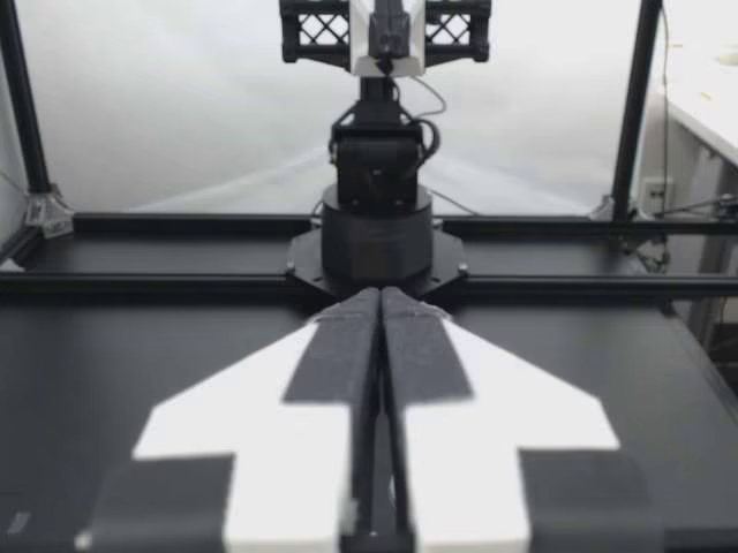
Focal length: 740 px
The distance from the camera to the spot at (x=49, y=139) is 1.01 meters.
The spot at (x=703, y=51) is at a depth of 1.64 meters.
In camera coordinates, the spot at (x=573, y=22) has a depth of 0.96 meters.
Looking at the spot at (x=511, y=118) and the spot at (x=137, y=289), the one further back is the spot at (x=511, y=118).
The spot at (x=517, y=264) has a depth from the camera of 0.87 meters.
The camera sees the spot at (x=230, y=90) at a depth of 1.03 meters.
